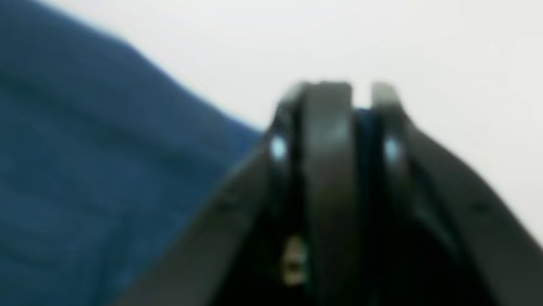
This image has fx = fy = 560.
(1) What's the z-distance of pixel [334, 54] from the camera? Tell me briefly.
Solution: The camera sees pixel [334, 54] at a depth of 14.3 centimeters.
(2) Tell me the distance between the camera and pixel [492, 89]. Answer in a sentence.
Solution: From the viewpoint of this photo, pixel [492, 89] is 14.1 centimeters away.
(3) Please report the distance between the lens and pixel [52, 190]. Answer in a sentence.
Solution: From the viewpoint of this photo, pixel [52, 190] is 15.0 centimeters away.
(4) Need depth of pixel [133, 69] from the camera. Tell me briefly.
Solution: Pixel [133, 69] lies at roughly 14.7 centimeters from the camera.
(5) What's the depth of pixel [483, 53] in this frame? Tell me briefly.
Solution: Along the camera's viewing axis, pixel [483, 53] is 14.2 centimeters out.
(6) distance camera pixel [295, 56]
Tell me briefly.
Solution: Pixel [295, 56] is at a depth of 14.4 centimeters.
(7) how far is it pixel [492, 89] to pixel [133, 69]
Answer in a sentence.
Solution: The real-world distance between pixel [492, 89] and pixel [133, 69] is approximately 9.2 centimeters.
